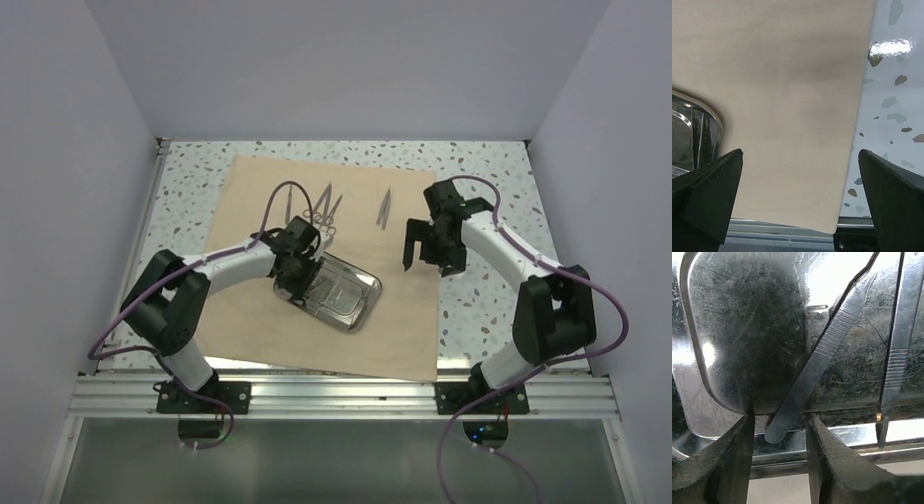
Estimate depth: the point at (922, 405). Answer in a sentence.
Seen from the camera, the point at (922, 405) lies at a depth of 15.4 cm.
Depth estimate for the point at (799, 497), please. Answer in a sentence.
In this image, the depth of the point at (799, 497) is roughly 18.5 cm.
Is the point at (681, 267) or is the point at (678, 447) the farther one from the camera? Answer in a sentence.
Of the point at (681, 267) and the point at (678, 447), the one sitting further away is the point at (678, 447).
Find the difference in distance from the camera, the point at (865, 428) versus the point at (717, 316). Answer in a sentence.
In this image, the point at (865, 428) is behind the point at (717, 316) by roughly 4.0 cm.
